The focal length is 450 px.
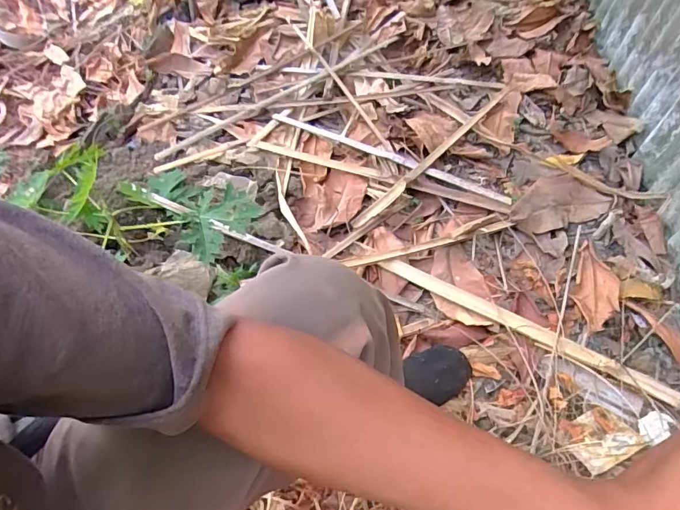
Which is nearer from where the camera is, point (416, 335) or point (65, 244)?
point (65, 244)

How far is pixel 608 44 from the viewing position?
1232 mm

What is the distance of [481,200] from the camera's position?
3.178 ft

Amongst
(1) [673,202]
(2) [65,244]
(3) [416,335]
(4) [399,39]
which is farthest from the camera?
(4) [399,39]

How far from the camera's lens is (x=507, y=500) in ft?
0.753

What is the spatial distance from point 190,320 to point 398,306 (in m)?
0.602

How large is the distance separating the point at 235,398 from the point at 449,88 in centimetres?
110.4

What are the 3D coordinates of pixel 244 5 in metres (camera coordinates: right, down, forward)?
(-0.304, -0.800, 1.466)

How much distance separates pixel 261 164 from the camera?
41.21 inches

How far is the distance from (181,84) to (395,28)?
2.066ft

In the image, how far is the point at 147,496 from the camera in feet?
1.192

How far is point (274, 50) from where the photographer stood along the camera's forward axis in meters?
1.301

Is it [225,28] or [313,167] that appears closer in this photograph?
[313,167]

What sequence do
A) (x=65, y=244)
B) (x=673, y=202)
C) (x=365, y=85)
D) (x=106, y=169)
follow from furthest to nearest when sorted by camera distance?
(x=365, y=85) → (x=106, y=169) → (x=673, y=202) → (x=65, y=244)

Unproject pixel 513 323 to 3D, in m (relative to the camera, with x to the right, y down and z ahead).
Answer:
(0.306, 0.120, 0.784)

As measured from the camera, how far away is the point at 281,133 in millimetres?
1091

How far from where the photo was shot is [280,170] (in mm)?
1024

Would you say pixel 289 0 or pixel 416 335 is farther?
pixel 289 0

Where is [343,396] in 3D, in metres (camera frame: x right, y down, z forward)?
(0.002, 0.080, 0.255)

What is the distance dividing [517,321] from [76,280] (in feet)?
2.356

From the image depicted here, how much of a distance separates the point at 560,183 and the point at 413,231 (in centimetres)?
35.0

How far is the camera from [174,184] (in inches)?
37.06

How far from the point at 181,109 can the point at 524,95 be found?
0.870m
